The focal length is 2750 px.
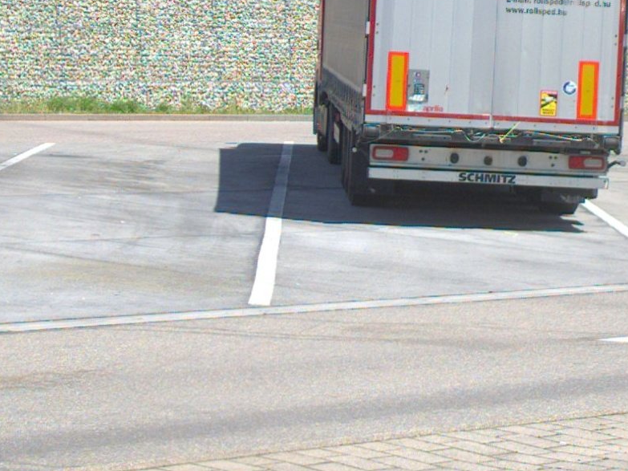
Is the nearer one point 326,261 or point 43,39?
point 326,261

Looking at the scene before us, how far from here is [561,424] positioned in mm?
11032

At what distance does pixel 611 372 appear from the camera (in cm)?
1440

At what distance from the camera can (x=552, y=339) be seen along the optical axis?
1658 centimetres

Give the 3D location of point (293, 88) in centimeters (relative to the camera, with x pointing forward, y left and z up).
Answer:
(5520, 43, 293)

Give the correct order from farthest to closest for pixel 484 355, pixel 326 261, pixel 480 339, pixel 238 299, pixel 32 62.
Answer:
pixel 32 62 → pixel 326 261 → pixel 238 299 → pixel 480 339 → pixel 484 355

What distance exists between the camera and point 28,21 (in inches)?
2001

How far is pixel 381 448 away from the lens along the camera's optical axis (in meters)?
10.2

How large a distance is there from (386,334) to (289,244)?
23.3ft

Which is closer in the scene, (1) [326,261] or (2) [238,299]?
(2) [238,299]

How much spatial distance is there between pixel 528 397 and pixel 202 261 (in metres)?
9.15

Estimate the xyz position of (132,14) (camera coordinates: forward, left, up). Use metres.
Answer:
(52.62, 3.48, 4.21)

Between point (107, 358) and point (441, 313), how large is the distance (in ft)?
13.2

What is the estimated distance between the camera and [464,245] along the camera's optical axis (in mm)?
24581

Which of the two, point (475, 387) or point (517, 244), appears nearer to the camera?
point (475, 387)

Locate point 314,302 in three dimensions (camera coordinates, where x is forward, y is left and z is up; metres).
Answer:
(19.28, 0.00, -0.47)

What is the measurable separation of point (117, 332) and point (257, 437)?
5.43m

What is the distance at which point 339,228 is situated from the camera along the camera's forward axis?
1019 inches

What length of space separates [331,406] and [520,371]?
2028 millimetres

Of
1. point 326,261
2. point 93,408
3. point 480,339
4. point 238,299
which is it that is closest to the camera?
point 93,408

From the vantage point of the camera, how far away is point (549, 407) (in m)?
12.8

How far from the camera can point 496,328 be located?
17.5 metres

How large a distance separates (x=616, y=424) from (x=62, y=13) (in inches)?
1614
